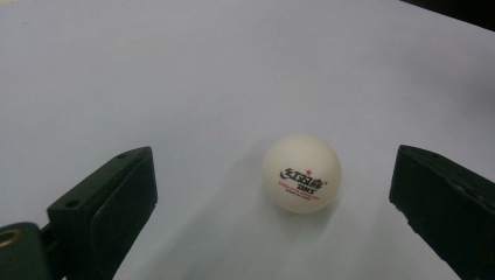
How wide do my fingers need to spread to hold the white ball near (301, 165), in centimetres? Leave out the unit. 3.5
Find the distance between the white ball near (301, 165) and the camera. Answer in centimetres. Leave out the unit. 11.2
